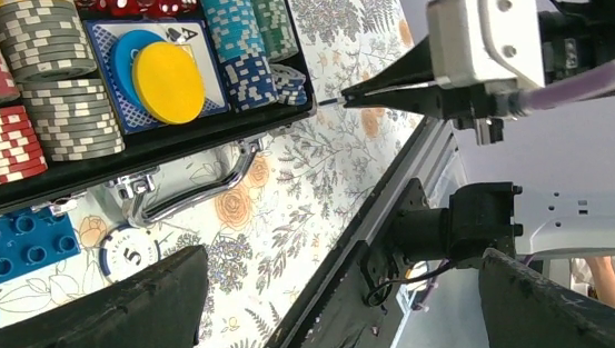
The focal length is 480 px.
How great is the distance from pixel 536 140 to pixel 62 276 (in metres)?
0.730

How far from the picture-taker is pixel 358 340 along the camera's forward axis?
1.591 feet

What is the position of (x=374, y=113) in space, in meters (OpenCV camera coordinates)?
(0.085, -0.075, 0.604)

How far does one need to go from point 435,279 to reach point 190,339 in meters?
0.567

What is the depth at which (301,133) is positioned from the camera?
471 mm

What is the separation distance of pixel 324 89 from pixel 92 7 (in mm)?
272

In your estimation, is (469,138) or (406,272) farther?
(469,138)

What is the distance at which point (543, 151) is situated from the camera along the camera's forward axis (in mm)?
774

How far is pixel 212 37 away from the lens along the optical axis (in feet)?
1.168

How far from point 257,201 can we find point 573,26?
0.859 ft

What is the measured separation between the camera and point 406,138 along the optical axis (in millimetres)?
673

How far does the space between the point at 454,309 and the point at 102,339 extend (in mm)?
699

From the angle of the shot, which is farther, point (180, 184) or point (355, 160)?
point (355, 160)

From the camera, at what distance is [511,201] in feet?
1.626

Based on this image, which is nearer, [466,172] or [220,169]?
[220,169]

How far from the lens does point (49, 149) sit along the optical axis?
243mm

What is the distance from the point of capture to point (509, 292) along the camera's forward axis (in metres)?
0.113

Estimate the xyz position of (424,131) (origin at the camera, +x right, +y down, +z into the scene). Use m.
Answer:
(0.180, -0.064, 0.726)

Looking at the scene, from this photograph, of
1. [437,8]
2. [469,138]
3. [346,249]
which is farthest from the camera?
[469,138]

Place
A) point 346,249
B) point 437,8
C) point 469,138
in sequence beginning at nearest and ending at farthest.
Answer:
point 437,8 → point 346,249 → point 469,138

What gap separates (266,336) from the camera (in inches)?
15.16

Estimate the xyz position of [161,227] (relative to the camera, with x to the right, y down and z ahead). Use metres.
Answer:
(-0.096, 0.036, 0.324)
